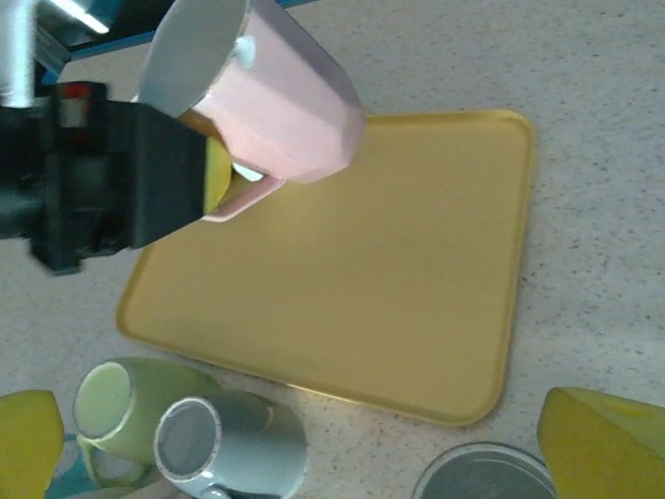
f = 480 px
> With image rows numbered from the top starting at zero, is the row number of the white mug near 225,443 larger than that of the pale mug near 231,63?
yes
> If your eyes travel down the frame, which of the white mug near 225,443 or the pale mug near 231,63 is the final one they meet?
the white mug
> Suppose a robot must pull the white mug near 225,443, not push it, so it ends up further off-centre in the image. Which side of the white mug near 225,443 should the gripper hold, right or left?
left
